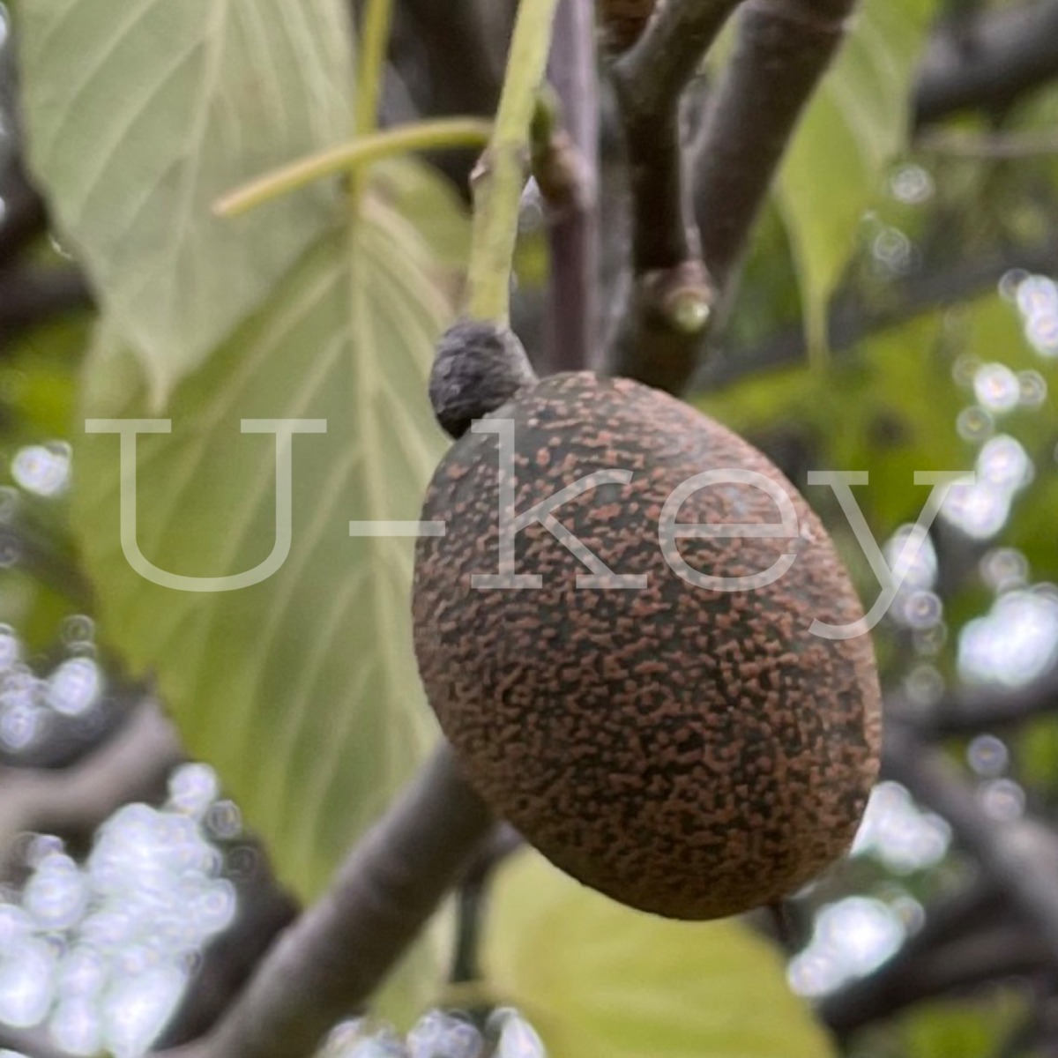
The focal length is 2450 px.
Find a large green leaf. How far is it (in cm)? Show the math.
Position in the image: (333, 593)
Edges: (286, 879), (328, 239)
Apparent size = √((328 − 286)² + (879 − 239)²) = 641 px
Actual size ≈ 5.7 cm
Depth = focal length × actual size / apparent size = 2450 × 5.7 / 641 = 21.8 cm
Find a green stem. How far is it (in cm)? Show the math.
Position in the image: (354, 158)
Edges: (215, 204), (488, 122)
Apparent size = √((488 − 215)² + (204 − 122)²) = 285 px
Actual size ≈ 2.1 cm
Depth = focal length × actual size / apparent size = 2450 × 2.1 / 285 = 18.1 cm
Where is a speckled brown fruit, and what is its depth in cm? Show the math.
Position in the image: (651, 670)
Edges: (502, 407), (782, 894)
Apparent size = √((782 − 502)² + (894 − 407)²) = 562 px
Actual size ≈ 3.1 cm
Depth = focal length × actual size / apparent size = 2450 × 3.1 / 562 = 13.5 cm
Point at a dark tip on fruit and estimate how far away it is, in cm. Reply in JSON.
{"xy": [475, 374], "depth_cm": 14.3}
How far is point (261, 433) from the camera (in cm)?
21.6
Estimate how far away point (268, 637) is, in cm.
21.5
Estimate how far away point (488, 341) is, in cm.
14.1
